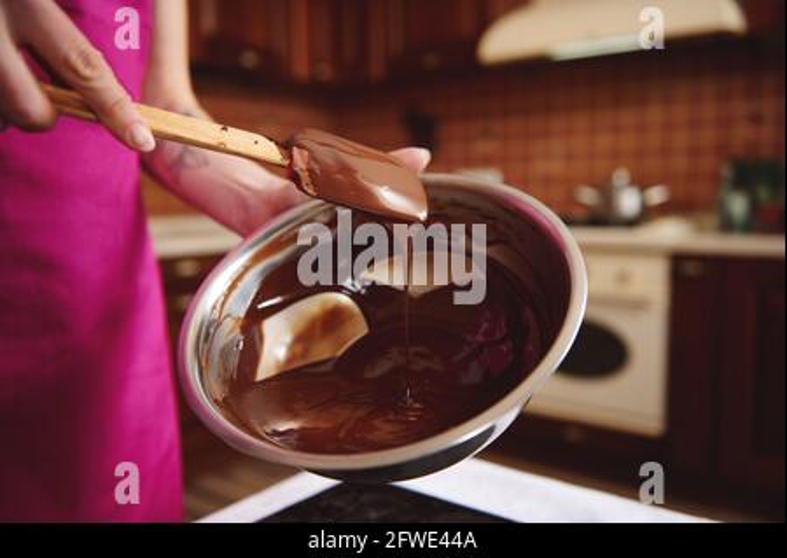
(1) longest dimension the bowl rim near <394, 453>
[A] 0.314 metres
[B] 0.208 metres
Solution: [B]
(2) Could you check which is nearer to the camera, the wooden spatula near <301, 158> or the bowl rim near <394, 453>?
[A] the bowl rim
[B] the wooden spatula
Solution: [A]
